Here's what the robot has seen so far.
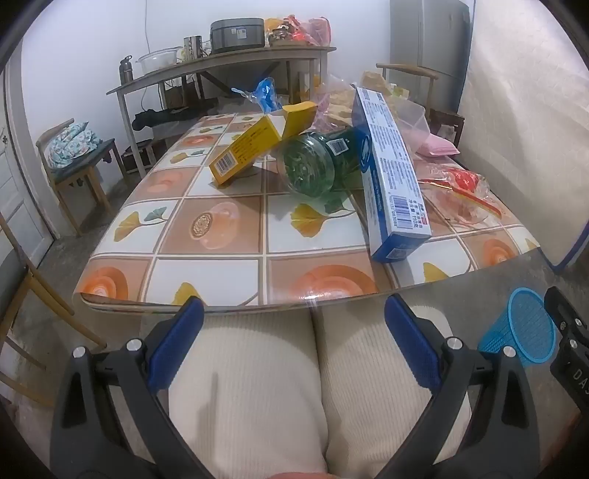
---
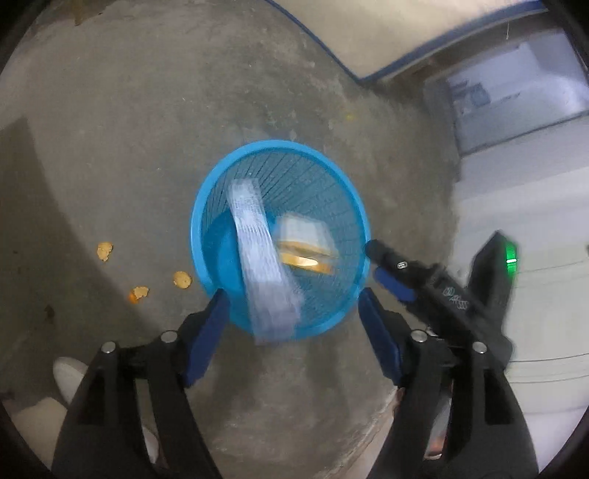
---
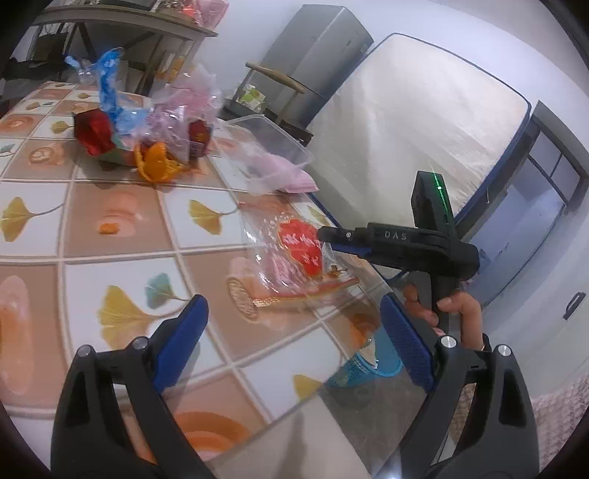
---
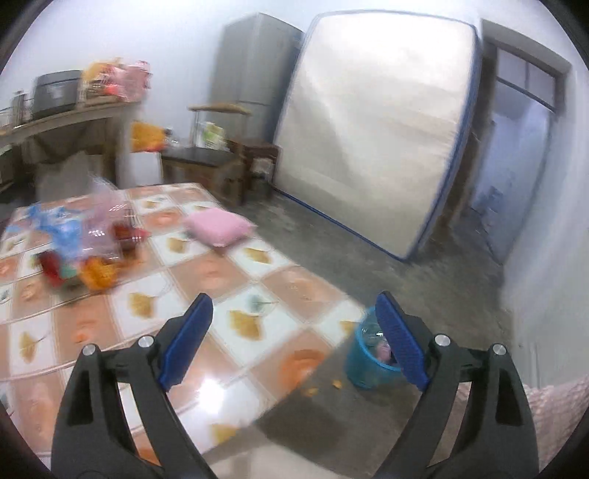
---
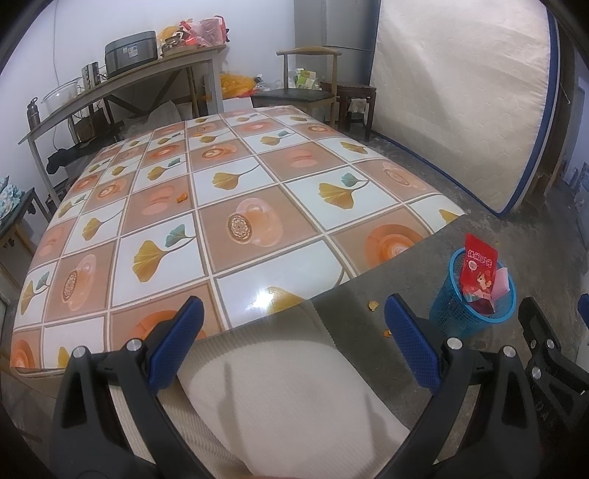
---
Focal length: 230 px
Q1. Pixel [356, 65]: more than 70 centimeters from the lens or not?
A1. yep

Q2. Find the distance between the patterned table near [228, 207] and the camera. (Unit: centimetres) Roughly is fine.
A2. 23 centimeters

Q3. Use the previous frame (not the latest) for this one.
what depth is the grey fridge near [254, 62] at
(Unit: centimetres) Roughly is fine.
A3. 148 centimeters

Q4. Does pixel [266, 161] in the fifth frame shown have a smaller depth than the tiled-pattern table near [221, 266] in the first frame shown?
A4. nope

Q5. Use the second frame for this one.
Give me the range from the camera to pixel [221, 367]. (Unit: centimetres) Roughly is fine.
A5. 38 centimeters

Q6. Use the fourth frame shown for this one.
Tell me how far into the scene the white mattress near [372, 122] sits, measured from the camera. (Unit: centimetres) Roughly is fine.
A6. 134 centimeters

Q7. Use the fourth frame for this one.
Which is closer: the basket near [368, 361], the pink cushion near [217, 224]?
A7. the pink cushion

